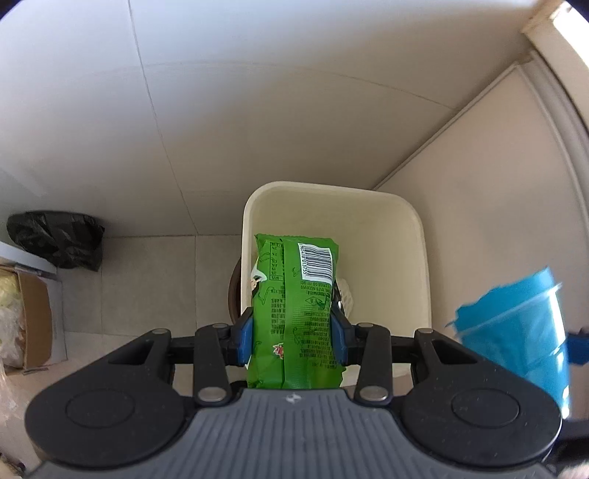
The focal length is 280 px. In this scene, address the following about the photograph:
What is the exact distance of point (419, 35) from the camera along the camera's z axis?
6.67 inches

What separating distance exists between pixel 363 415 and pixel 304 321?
0.241 feet

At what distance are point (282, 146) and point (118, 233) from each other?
0.558 m

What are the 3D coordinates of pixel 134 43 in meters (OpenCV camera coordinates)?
(-0.141, -0.181, 0.158)

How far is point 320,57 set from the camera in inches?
8.17

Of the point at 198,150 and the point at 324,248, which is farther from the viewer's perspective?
the point at 198,150

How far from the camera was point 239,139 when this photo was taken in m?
0.332

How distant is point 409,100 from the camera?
26.1 cm

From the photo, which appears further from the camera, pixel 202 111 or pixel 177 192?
pixel 177 192

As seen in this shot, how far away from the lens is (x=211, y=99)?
0.252 meters

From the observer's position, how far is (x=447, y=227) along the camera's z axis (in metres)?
0.312

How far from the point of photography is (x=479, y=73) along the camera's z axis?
19.8 cm

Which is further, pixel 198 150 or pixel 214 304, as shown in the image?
pixel 214 304

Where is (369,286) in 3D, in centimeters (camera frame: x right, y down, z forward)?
(11.9, 5.9, 41.9)

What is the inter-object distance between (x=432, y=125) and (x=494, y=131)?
0.095 m

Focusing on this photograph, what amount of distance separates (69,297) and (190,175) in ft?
2.040

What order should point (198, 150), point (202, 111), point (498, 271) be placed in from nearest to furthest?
point (498, 271)
point (202, 111)
point (198, 150)

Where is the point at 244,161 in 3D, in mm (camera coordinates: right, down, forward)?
(-72, -130, 387)

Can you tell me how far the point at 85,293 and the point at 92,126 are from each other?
608mm

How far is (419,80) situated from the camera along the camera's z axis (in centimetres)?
22.8

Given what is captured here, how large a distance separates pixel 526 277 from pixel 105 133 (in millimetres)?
505

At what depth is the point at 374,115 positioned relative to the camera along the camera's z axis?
11.51 inches

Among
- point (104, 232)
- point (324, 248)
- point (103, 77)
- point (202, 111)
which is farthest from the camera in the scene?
point (104, 232)
